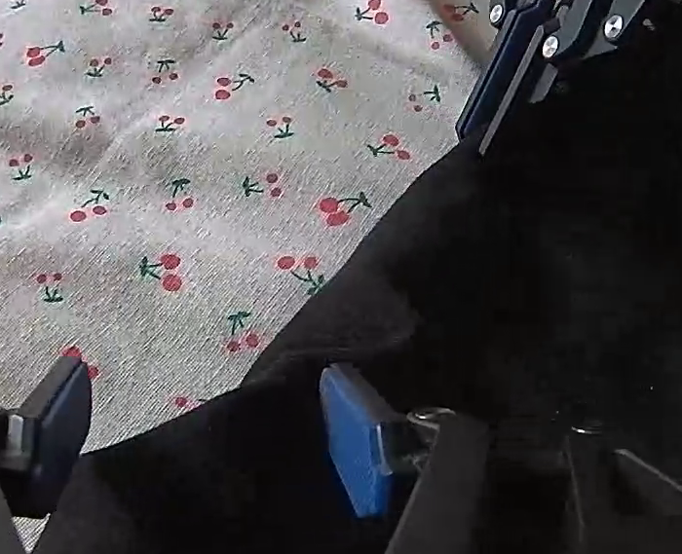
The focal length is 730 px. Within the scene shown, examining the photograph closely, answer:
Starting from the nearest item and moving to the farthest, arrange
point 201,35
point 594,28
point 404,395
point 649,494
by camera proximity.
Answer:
1. point 649,494
2. point 404,395
3. point 594,28
4. point 201,35

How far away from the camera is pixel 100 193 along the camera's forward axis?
0.844 ft

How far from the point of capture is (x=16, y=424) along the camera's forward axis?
10.1cm

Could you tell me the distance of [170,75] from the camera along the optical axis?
28.9cm

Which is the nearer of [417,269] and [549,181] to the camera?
[417,269]

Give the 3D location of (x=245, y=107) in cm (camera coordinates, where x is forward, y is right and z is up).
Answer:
(27.9, -3.7, 6.7)

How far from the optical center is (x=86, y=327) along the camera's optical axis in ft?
0.729

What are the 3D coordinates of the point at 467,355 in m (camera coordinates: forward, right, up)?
(0.194, 0.034, -0.021)

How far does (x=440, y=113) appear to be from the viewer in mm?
289

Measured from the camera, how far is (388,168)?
26.8 cm

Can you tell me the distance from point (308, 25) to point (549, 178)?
5.27 inches

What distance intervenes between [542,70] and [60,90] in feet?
0.625

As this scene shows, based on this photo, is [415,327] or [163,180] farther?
[163,180]

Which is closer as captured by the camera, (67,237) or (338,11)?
(67,237)

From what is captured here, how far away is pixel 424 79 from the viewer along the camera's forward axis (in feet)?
0.965

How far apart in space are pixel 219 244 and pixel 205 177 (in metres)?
0.030

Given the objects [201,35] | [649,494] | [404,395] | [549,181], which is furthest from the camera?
[201,35]

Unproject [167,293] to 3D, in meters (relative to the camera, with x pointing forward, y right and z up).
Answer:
(0.234, -0.057, -0.006)

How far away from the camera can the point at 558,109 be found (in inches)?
8.96

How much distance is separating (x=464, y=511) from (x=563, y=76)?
167mm

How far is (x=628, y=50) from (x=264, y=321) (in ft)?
0.457

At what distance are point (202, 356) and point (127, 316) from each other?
0.093ft

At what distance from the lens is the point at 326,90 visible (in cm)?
28.9
